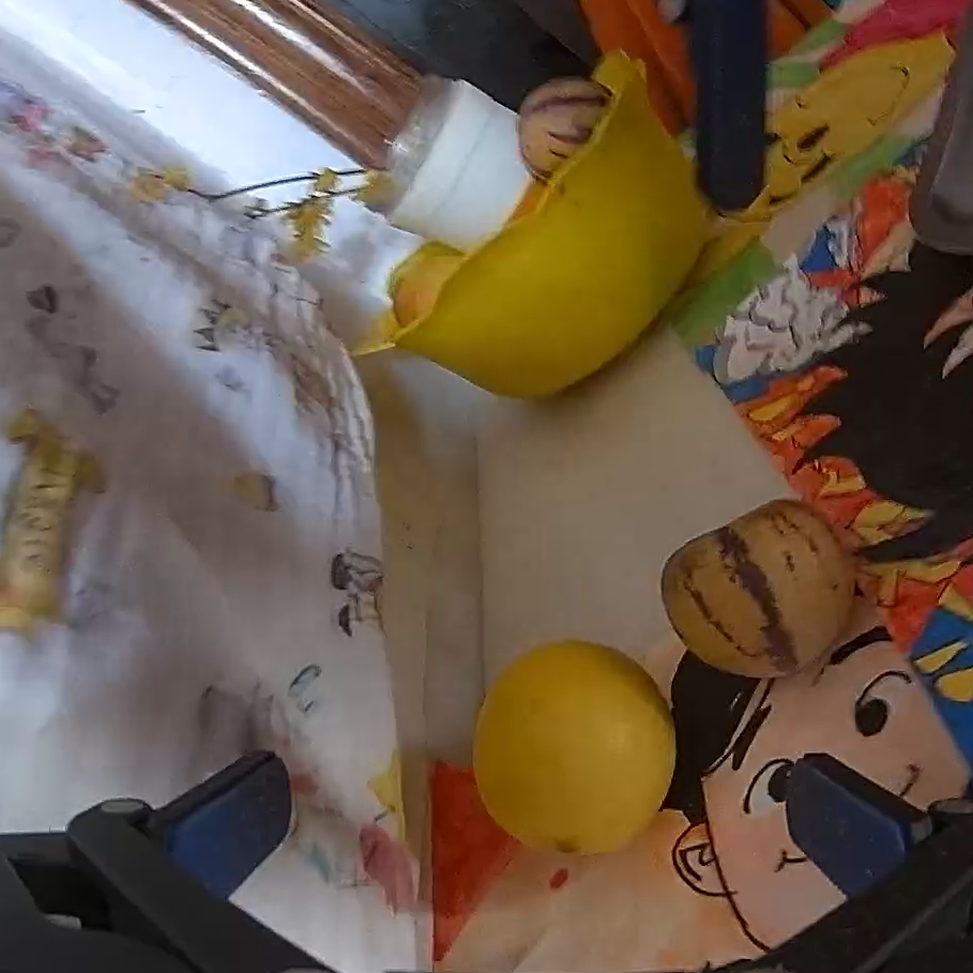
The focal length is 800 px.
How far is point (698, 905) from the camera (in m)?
0.185
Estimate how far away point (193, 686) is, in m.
0.162
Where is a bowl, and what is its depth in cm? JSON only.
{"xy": [572, 285], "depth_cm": 34.7}
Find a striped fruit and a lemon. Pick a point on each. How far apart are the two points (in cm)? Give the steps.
Striped fruit: pixel (756, 586), depth ≈ 18.1 cm
Lemon: pixel (576, 749), depth ≈ 19.6 cm
Gap across the image ≈ 5.9 cm
Depth gap = 19.6 - 18.1 = 1.5 cm
Total distance = √(gap across the image² + depth gap²) = √(5.9² + 1.5²) = 6.1 cm
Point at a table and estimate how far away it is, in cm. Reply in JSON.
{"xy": [592, 489], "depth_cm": 34.7}
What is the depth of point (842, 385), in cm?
25.3
